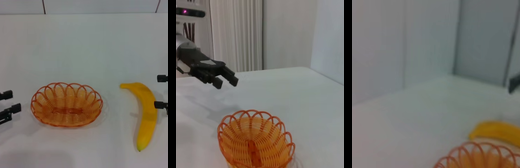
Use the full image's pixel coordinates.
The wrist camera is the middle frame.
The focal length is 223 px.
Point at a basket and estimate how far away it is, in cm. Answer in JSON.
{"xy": [254, 142], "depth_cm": 43.4}
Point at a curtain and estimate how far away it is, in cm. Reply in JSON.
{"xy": [236, 33], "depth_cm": 193.3}
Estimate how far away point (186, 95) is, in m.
0.666
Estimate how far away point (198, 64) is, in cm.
49.3
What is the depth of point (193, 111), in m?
0.568
